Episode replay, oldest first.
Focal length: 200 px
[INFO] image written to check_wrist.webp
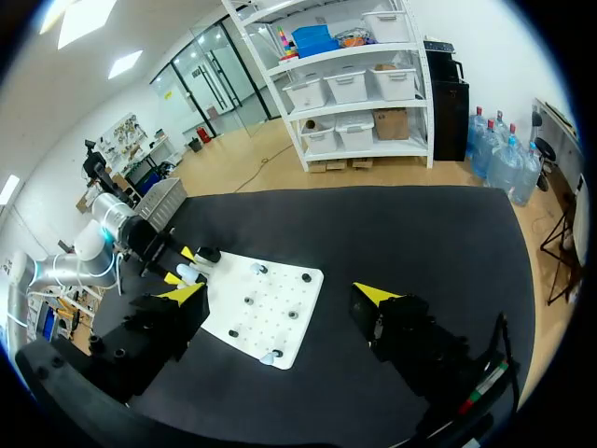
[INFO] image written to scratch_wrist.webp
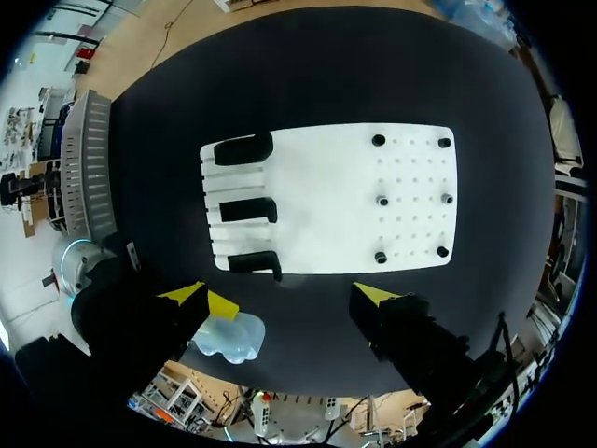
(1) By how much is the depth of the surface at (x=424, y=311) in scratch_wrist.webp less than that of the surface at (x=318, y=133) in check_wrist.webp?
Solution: 1.41 metres
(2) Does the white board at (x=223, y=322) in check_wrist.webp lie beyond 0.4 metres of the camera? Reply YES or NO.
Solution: NO
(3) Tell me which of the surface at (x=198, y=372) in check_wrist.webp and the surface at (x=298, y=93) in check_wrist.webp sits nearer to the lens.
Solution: the surface at (x=198, y=372) in check_wrist.webp
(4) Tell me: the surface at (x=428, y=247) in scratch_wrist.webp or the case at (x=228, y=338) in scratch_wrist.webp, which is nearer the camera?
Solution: the case at (x=228, y=338) in scratch_wrist.webp
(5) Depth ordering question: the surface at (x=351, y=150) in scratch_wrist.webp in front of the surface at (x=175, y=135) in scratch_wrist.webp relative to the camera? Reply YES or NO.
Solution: YES
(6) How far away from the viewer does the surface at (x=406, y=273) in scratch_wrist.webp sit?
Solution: 0.19 metres
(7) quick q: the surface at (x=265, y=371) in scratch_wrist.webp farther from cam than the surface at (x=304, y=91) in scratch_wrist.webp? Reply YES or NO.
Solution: YES
